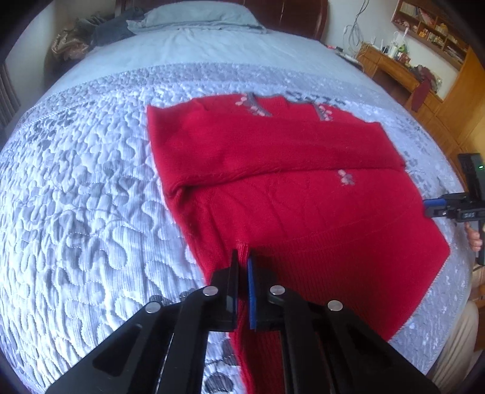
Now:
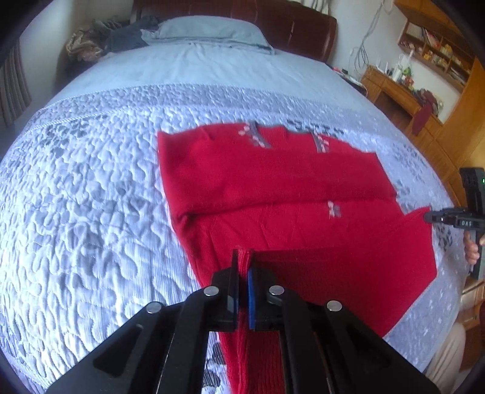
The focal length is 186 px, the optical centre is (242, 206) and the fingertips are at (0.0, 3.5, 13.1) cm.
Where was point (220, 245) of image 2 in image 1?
[222, 220]
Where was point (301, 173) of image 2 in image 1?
[308, 140]
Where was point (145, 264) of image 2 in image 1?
[135, 249]
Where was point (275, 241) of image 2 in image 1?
[287, 212]
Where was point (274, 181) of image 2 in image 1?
[278, 148]
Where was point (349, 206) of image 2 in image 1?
[362, 175]
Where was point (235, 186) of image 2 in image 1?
[236, 155]
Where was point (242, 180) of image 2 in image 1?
[242, 149]
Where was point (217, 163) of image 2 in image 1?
[214, 133]
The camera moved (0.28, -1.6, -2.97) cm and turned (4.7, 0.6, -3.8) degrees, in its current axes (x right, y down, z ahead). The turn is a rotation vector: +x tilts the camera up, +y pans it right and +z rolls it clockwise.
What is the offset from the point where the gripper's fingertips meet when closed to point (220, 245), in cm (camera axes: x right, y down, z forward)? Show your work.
In image 1: (222, 220)
Lens distortion: too large to triangulate
Depth ≈ 18.8 cm
Right of the camera ≈ -2.3 cm
Down from the camera ≈ 4.1 cm
From the fingertips = (right, down, depth) - fingertips = (-2.3, 4.1, 18.8) - (0.0, 3.5, 13.1) = (-2.3, 0.6, 5.7) cm
Would the fingertips close on that exact spot? no
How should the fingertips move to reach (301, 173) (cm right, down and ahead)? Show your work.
In image 1: (308, 140)
Lens distortion: too large to triangulate
Depth ≈ 28.5 cm
Right of the camera ≈ 9.6 cm
Down from the camera ≈ -5.3 cm
From the fingertips = (right, down, depth) - fingertips = (9.6, -5.3, 28.5) - (0.0, 3.5, 13.1) = (9.6, -8.8, 15.4) cm
Would the fingertips close on that exact spot? no
